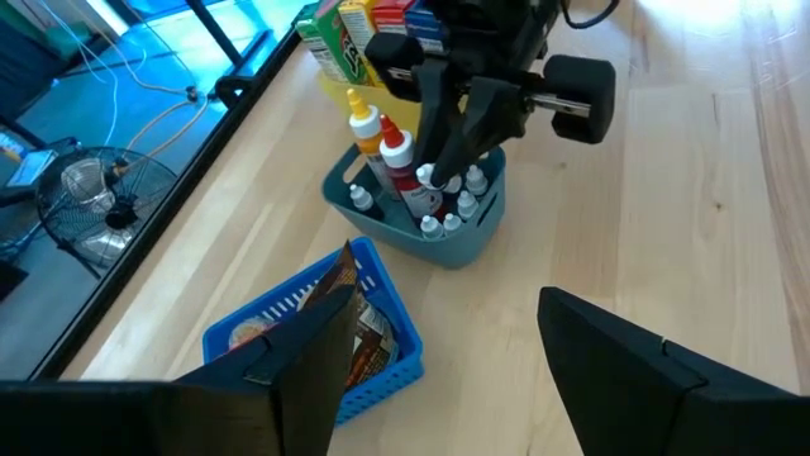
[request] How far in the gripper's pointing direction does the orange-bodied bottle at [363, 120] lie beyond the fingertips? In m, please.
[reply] 0.260 meters.
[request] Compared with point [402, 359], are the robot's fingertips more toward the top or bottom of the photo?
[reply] Top.
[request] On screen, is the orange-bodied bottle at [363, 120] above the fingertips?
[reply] Yes.
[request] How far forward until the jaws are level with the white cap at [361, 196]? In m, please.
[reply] 0.269 meters.
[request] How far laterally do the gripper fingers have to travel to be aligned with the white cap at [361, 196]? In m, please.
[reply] 0.055 meters left.
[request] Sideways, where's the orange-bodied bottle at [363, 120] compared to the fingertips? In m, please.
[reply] 0.049 meters left.
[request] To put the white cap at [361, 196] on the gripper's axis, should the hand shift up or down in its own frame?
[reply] Down.
